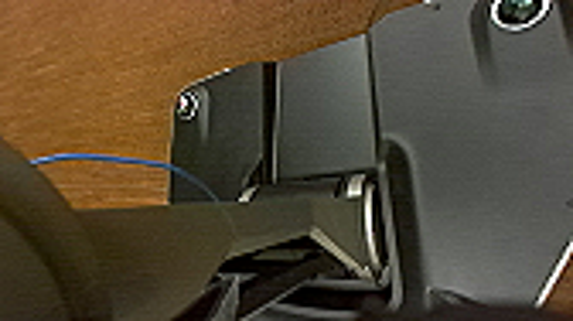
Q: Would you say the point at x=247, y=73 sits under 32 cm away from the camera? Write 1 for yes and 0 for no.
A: 0
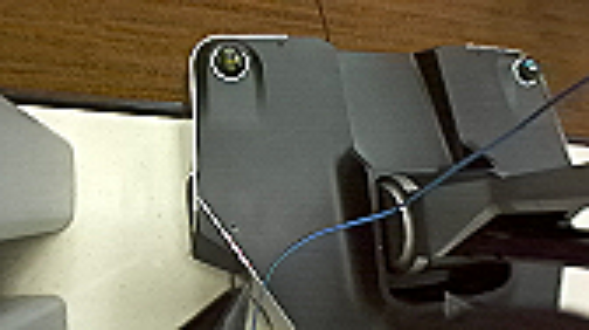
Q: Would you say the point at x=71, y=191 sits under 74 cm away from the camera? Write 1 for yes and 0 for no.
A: 1
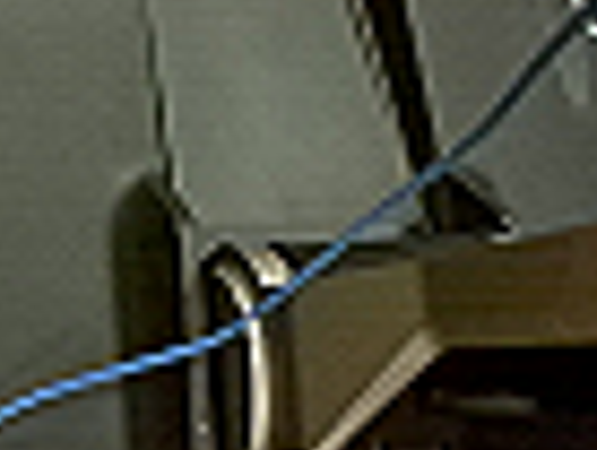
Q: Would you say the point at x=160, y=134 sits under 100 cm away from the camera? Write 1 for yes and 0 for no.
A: 1
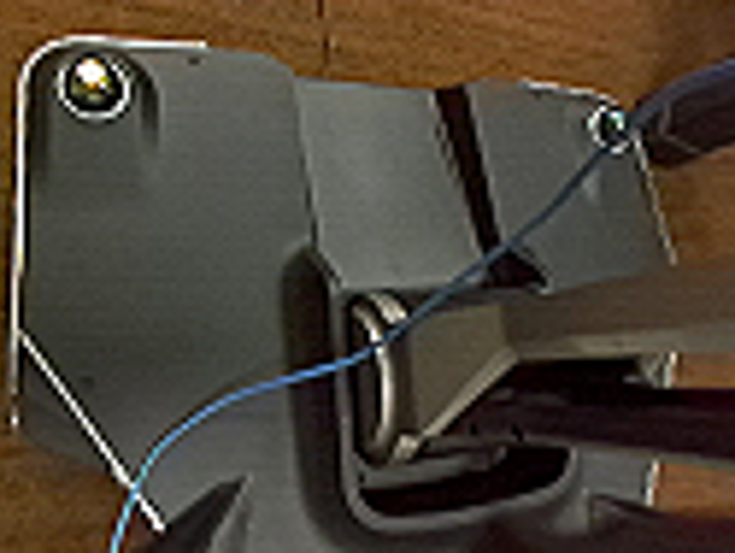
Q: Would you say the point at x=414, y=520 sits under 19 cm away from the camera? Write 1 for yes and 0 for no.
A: 0
